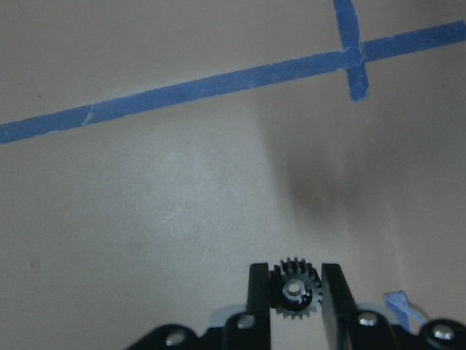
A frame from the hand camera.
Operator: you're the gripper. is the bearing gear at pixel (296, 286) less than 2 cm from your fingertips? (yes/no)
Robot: Yes.
